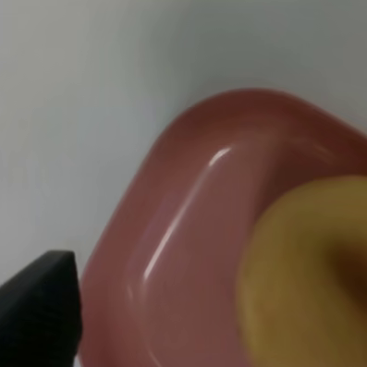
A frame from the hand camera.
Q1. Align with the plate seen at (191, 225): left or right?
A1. The plate seen at (191, 225)? left.

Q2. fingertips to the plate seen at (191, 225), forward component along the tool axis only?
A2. The plate seen at (191, 225): 9.6 cm.

